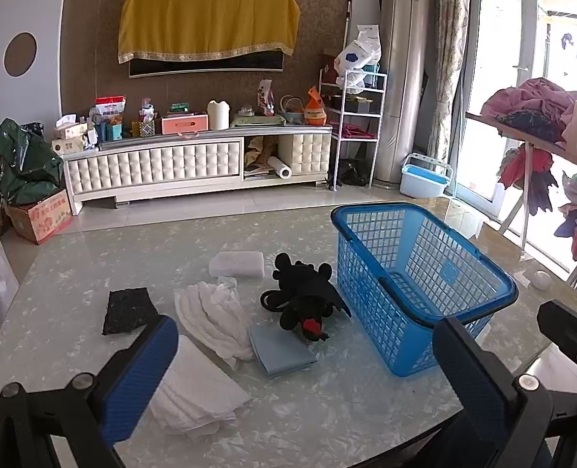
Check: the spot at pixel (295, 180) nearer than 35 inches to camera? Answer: No.
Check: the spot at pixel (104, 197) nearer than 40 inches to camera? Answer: No.
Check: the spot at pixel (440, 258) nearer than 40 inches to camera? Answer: Yes.
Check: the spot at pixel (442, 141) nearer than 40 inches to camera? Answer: No.
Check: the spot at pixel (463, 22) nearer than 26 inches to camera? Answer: No.
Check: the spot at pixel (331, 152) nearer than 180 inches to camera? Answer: Yes.
